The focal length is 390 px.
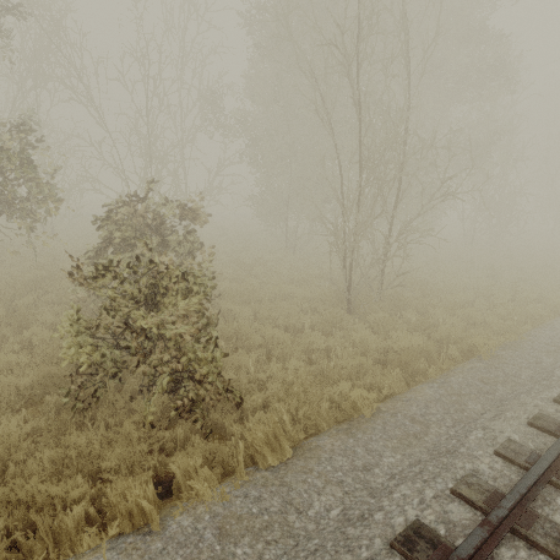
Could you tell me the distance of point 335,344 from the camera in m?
8.42

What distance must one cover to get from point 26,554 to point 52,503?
18.1 inches

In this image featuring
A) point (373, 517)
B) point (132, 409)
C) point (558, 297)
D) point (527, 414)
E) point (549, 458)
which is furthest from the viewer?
point (558, 297)

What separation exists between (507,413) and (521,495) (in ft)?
6.79

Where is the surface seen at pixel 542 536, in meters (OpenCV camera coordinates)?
(2.24, 2.20, 3.28)

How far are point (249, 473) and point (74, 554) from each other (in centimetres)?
177

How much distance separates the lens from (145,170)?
17.0 metres

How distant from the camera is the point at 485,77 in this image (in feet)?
61.2

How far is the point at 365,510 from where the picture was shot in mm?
3606

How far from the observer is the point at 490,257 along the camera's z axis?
2067 cm

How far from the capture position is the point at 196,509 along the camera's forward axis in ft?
12.1

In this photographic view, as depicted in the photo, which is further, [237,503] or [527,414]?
[527,414]

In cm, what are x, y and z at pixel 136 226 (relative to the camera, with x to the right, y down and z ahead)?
(-319, -118, 875)

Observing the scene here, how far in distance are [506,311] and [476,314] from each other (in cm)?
125

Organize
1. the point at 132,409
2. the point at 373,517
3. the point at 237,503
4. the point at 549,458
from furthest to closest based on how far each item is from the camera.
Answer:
the point at 132,409, the point at 549,458, the point at 237,503, the point at 373,517

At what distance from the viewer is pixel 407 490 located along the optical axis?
3.83m

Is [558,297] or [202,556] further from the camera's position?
[558,297]

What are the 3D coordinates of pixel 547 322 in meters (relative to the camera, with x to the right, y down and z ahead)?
(7.06, 1.16, 10.37)

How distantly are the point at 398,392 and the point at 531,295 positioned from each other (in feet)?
27.7

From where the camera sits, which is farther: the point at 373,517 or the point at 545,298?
the point at 545,298

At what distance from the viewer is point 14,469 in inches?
166
